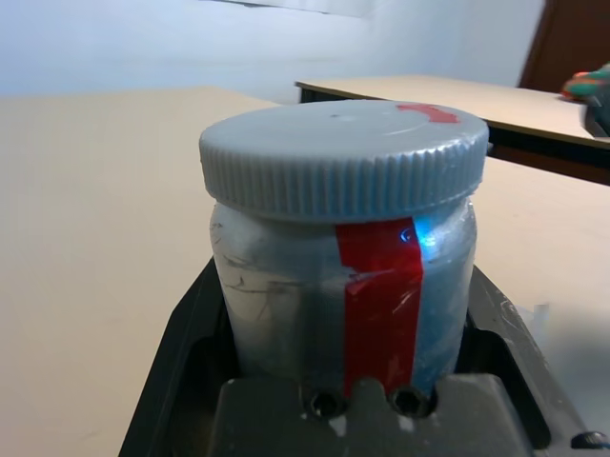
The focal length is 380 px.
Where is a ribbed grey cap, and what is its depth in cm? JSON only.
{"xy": [350, 161], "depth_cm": 5.8}
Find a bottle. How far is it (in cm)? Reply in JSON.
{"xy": [344, 228], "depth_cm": 6.4}
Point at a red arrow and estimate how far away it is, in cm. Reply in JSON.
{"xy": [437, 114], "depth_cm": 8.0}
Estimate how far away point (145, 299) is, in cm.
24.5
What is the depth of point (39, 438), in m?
0.16
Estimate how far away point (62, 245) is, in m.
0.28
